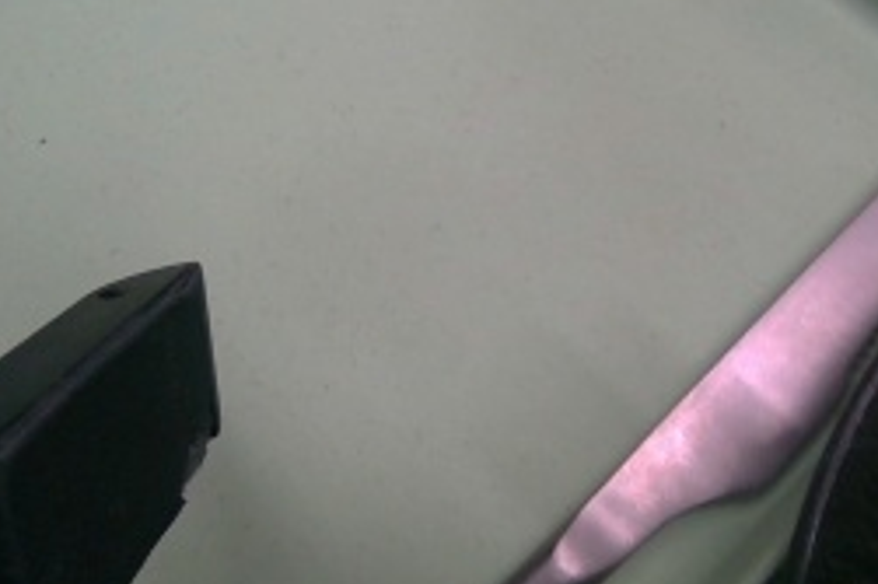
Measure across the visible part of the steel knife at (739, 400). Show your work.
Real size ~ 2.1 cm
Opposite edges: (709, 372), (796, 454)
Size in pixels = sqrt((796 - 709)**2 + (454 - 372)**2) = 120 px
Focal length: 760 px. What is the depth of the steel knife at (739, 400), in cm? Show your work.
Distance = focal length * real size / size in pixels = 760 * 2.1 / 120 = 13.3 cm
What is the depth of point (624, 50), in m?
0.169
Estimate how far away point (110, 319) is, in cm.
7.7
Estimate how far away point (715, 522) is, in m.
0.134
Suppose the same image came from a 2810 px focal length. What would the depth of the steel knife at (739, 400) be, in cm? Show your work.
Distance = focal length * real size / size in pixels = 2810 * 2.1 / 120 = 49.2 cm
